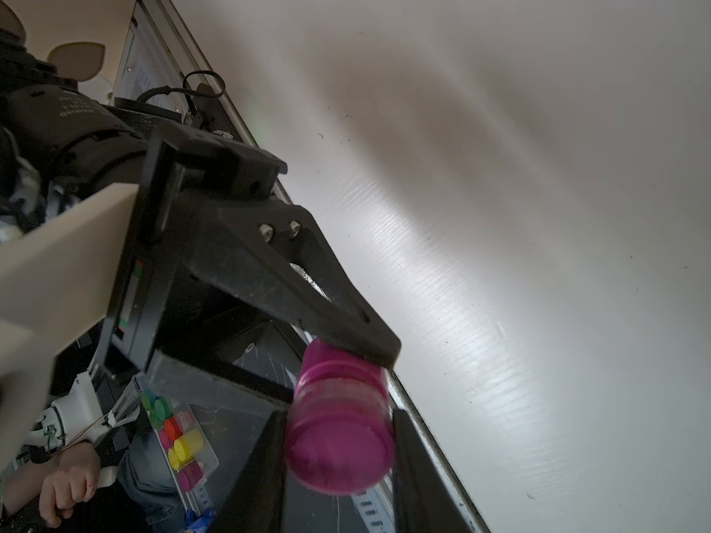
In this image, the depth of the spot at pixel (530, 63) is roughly 20.1 centimeters.
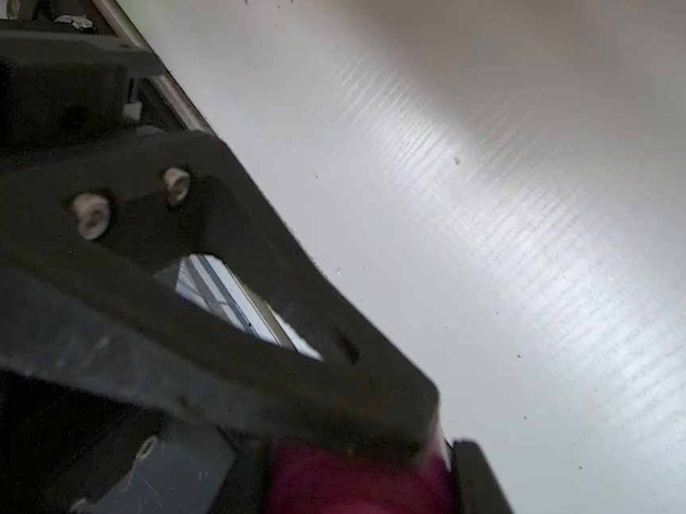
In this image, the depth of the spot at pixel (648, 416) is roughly 21.7 centimeters.
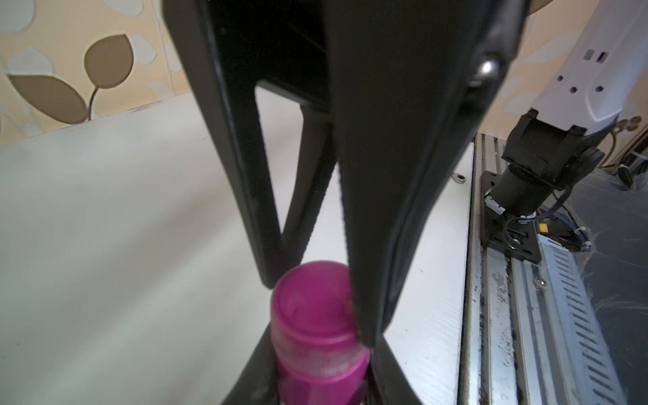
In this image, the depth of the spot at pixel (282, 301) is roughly 7.3 centimeters.
